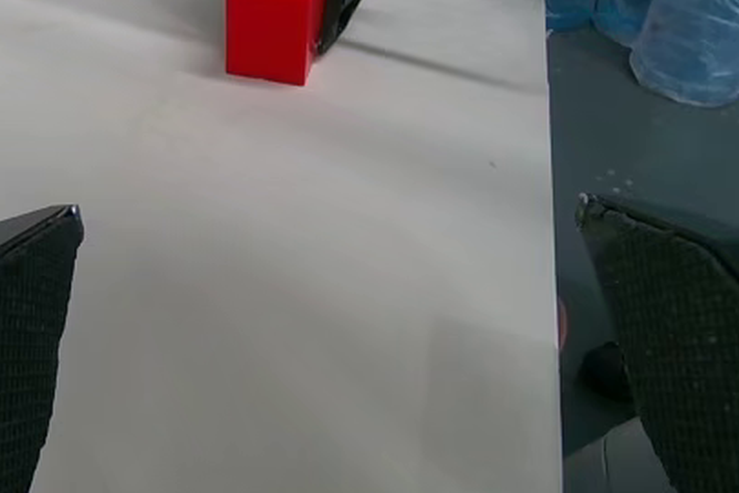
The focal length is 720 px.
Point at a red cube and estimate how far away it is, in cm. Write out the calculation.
Position in the image: (276, 17)
Edge pixels: (225, 4), (320, 20)
Apparent span = sqrt((320 - 225)^2 + (20 - 4)^2) = 96 px
True span ≈ 3.5 cm
Distance from the camera = focal length * true span / apparent span = 720 * 3.5 / 96 = 26.2 cm
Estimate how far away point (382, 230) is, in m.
0.214
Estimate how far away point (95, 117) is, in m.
0.256
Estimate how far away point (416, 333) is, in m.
0.184
